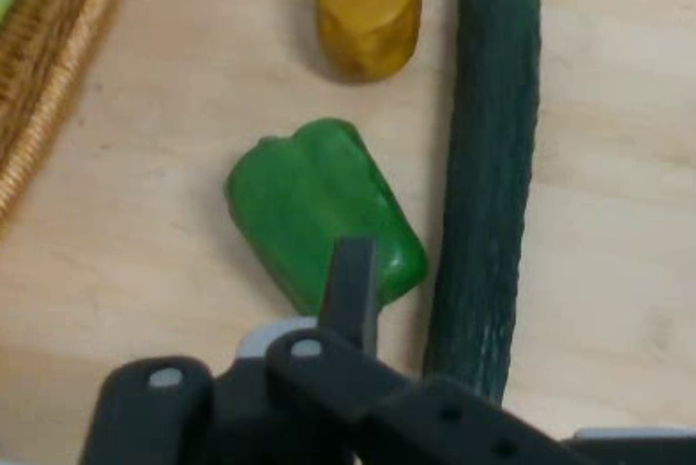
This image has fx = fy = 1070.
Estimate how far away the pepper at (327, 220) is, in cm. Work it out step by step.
Real span: about 5.9 cm
Opposite edges: (260, 259), (388, 186)
Span in the image = sqrt((388 - 260)^2 + (259 - 186)^2) = 147 px
Distance from the camera = focal length * real span / span in the image = 1070 * 5.9 / 147 = 42.9 cm
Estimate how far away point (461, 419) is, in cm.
11.4
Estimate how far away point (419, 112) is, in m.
0.513
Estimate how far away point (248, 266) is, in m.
0.477
